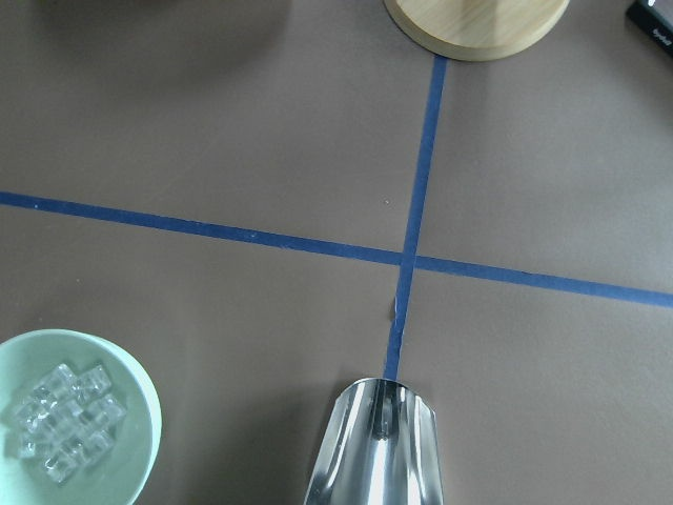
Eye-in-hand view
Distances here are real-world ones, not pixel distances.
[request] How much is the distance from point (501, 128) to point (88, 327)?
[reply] 34.8 centimeters
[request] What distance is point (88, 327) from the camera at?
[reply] 37.1 centimeters
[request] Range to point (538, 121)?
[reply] 36.6 centimeters
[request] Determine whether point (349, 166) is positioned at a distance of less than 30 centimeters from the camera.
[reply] nope
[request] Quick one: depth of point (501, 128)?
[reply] 36.7 centimeters
